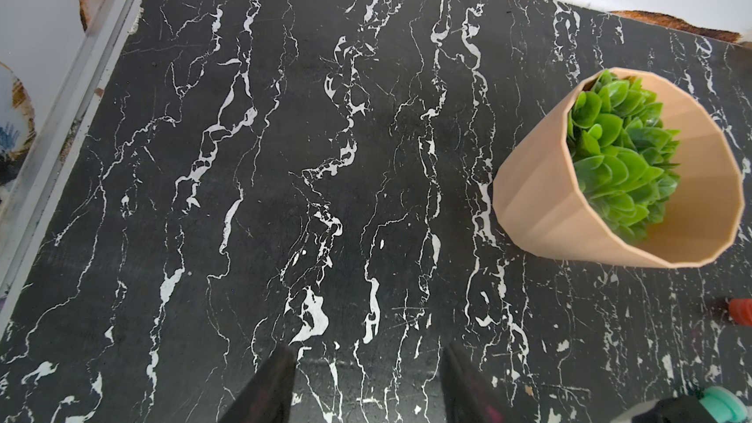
Does the right side of the frame lie nearer to the potted plant at (565, 212) than the left side does?
=> Yes.
Is the horizontal gap from the potted plant at (565, 212) to the left edge bigger than half the image width?
=> Yes.
